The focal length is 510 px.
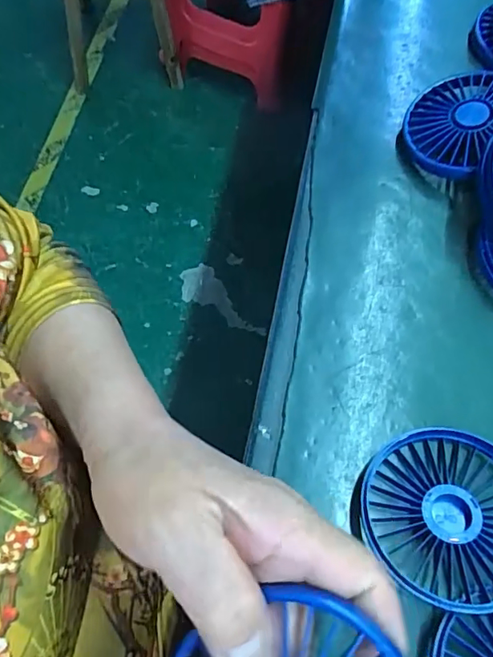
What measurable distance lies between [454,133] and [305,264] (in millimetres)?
138

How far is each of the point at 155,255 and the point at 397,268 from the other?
88.7cm

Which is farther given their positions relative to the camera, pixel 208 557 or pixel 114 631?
pixel 114 631

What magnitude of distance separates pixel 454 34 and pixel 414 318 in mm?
277

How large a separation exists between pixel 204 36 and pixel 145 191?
39.6cm

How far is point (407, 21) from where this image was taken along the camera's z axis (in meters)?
0.433

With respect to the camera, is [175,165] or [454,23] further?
[175,165]

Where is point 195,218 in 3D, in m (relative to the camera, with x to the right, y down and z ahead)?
(-0.116, -0.252, 1.192)

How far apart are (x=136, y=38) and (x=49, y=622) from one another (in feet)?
4.708

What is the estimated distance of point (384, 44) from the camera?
16.45 inches

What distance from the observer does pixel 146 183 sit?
1.218m

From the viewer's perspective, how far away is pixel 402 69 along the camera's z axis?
16.01 inches

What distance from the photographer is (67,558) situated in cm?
21.1

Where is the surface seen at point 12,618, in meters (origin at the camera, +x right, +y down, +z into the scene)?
(-0.088, 0.110, 0.188)

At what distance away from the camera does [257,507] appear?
0.161 metres

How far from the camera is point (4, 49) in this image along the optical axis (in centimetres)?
128.5

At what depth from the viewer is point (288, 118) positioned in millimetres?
1271

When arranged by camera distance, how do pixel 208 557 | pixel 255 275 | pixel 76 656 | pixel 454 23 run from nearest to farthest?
pixel 208 557, pixel 76 656, pixel 454 23, pixel 255 275

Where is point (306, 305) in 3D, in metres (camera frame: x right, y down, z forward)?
(0.038, -0.013, 0.311)

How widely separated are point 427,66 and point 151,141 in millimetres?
962

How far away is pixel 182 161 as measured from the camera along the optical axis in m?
1.257

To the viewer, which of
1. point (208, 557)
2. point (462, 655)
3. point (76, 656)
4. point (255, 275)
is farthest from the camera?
point (255, 275)

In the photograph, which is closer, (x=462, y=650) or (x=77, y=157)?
(x=462, y=650)
